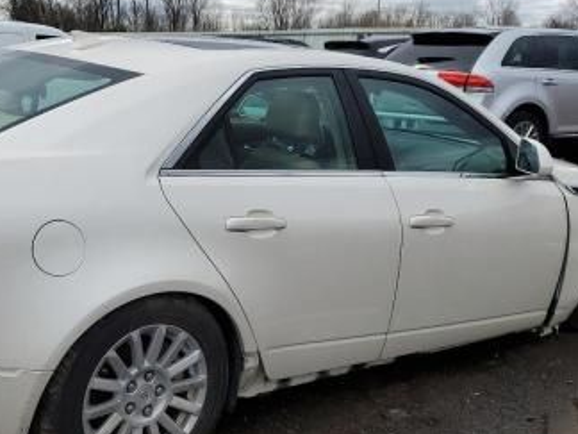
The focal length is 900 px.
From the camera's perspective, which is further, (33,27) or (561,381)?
(33,27)

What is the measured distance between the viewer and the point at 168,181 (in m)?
3.12

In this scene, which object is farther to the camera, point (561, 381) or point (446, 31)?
point (446, 31)

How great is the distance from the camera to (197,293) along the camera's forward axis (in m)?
3.12

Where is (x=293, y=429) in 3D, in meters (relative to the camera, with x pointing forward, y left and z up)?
(3.82, -0.02, -0.90)

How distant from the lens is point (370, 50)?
10.4m

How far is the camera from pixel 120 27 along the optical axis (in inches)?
1976

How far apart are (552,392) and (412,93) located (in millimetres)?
1581

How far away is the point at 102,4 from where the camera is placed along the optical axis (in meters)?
51.4

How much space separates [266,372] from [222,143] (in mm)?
905

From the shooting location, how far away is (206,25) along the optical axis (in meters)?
55.2

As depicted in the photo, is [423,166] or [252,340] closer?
[252,340]

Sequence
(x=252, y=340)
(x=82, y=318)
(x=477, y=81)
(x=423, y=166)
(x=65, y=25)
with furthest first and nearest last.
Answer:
(x=65, y=25) → (x=477, y=81) → (x=423, y=166) → (x=252, y=340) → (x=82, y=318)

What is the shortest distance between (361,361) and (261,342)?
0.62m

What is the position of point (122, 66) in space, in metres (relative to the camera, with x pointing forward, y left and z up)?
(3.47, 0.65, 0.58)

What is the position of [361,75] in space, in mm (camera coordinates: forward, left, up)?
(3911, -300, 595)

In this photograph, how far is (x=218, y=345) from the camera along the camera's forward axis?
3.26 metres

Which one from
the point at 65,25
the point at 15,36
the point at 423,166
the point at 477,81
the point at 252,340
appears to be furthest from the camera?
the point at 65,25

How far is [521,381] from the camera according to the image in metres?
4.55

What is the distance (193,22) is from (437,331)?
52175 mm

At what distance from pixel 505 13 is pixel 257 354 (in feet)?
226

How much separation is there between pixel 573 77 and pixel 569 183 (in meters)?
7.12

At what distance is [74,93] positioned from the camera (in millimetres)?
3243
